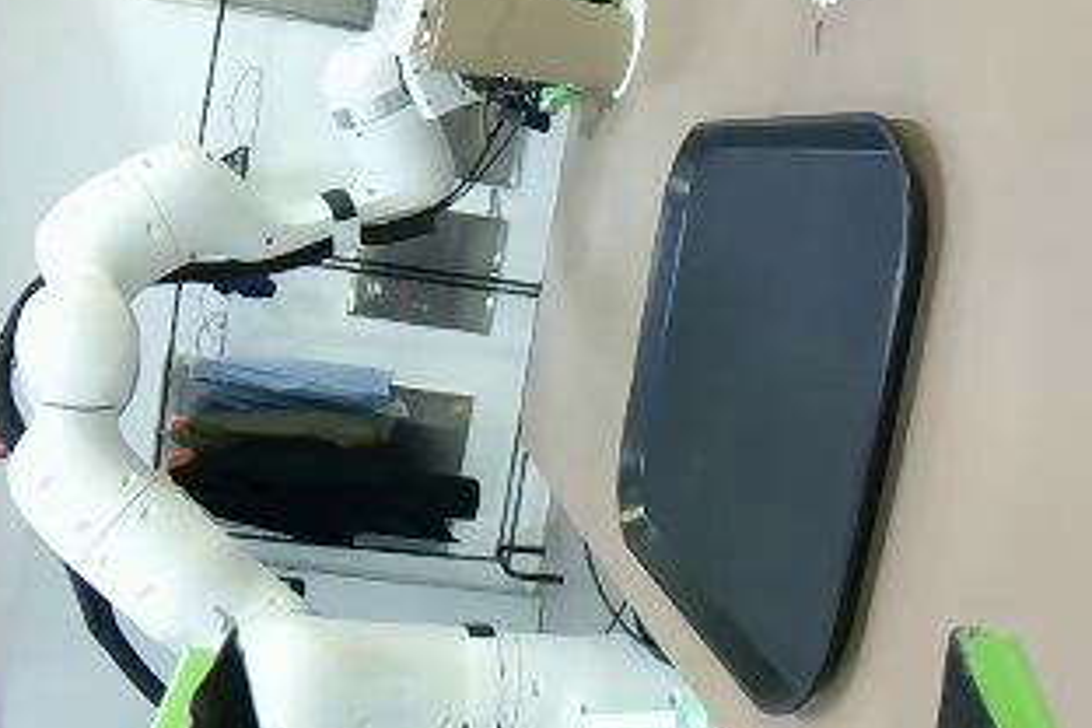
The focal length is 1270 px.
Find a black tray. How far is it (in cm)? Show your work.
Pixel: (792, 404)
Opposite edges: (724, 667), (818, 118)
Apparent size = sqrt((818 - 724)^2 + (667 - 118)^2) = 557 px
Actual size: about 26.4 cm
Distance = focal length * actual size / apparent size = 1270 * 26.4 / 557 = 60.2 cm
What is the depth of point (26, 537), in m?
4.230
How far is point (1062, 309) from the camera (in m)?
0.392
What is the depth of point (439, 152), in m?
1.198
